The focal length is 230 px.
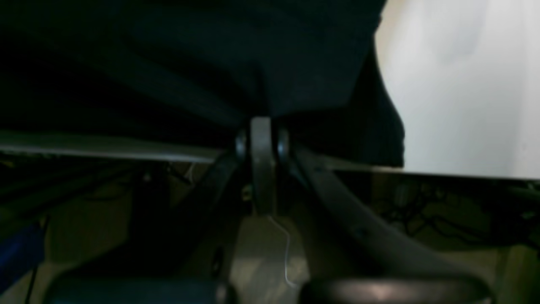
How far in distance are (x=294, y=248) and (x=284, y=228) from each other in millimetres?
101

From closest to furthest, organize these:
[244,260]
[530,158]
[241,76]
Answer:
[241,76], [530,158], [244,260]

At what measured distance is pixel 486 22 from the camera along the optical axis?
0.647ft

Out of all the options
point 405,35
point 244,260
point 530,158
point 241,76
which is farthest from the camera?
point 244,260

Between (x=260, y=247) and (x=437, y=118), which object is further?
(x=260, y=247)

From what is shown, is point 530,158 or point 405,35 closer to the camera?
point 405,35

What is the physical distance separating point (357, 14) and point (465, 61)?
0.384 feet

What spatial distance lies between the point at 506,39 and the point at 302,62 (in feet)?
0.68

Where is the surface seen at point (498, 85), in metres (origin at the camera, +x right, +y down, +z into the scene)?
(0.206, -0.060, 0.207)

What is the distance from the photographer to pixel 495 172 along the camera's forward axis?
21.5cm

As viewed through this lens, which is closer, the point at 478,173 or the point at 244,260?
the point at 478,173

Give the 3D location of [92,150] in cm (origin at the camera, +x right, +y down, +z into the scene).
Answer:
(-10.1, -0.1, 13.0)

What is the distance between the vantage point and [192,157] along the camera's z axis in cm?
13.8

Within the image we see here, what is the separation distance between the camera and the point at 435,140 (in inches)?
7.65

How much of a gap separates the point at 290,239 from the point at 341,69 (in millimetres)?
956

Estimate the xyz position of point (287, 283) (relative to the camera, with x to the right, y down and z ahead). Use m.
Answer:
(0.074, 0.575, 1.016)

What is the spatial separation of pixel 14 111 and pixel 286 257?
102.9 cm

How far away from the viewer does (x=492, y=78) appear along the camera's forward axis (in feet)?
0.67

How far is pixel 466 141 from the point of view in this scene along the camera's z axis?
20.3cm

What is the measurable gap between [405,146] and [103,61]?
0.21 m

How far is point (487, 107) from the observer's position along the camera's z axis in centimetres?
20.6

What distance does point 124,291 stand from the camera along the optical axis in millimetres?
37

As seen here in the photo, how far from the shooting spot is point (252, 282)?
38.70 inches
